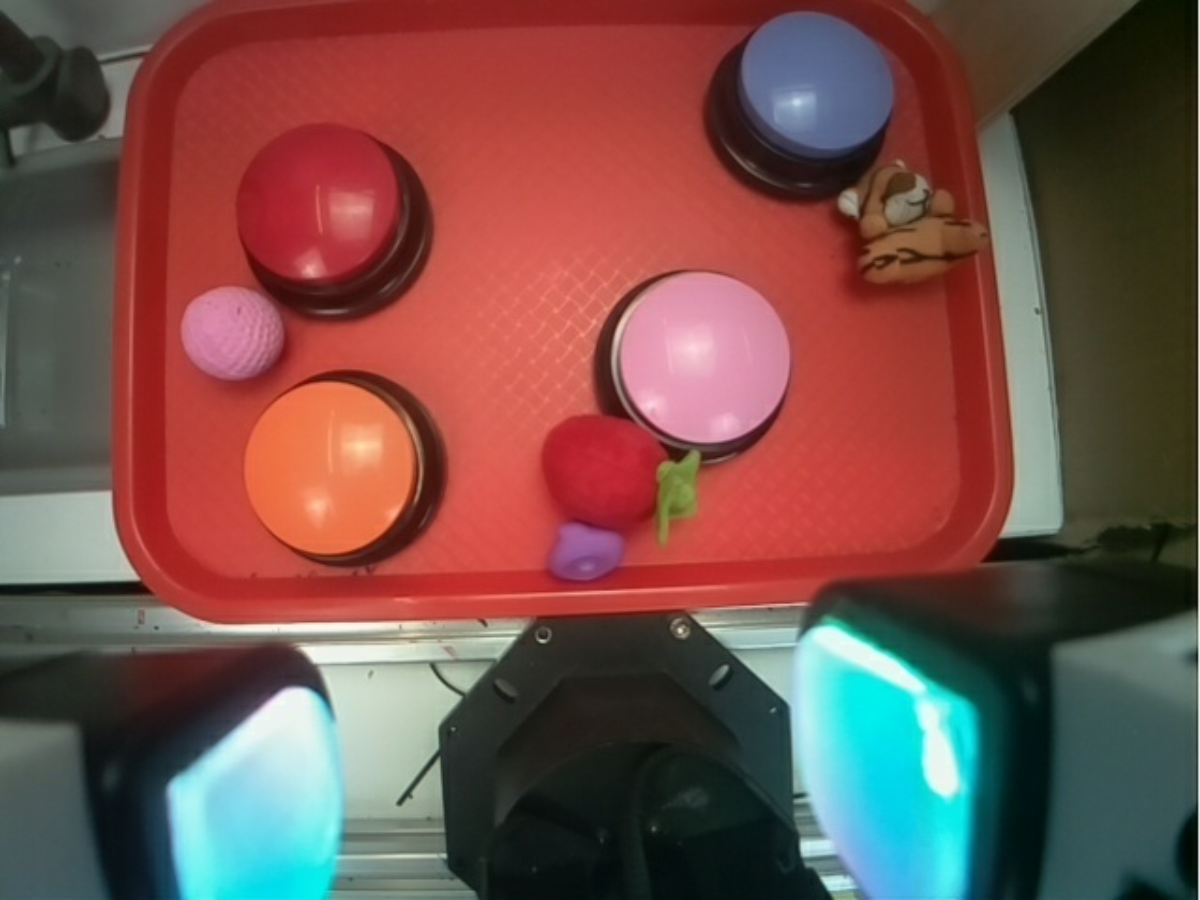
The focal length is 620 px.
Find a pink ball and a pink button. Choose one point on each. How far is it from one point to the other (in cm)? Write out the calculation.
Pink ball: at (235, 336), depth: about 24.7 cm
Pink button: at (704, 359), depth: about 25.0 cm
Difference across the image: about 19.1 cm
Depth difference = 25.0 - 24.7 = 0.3 cm
Distance = sqrt(difference across the image^2 + depth difference^2) = sqrt(19.1^2 + 0.3^2) = 19.1 cm
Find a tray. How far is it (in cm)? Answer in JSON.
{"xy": [527, 96], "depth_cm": 28.9}
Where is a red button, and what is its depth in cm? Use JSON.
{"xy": [321, 205], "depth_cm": 24.7}
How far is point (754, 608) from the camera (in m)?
0.278
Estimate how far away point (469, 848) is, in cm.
24.9
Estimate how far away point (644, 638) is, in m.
0.260
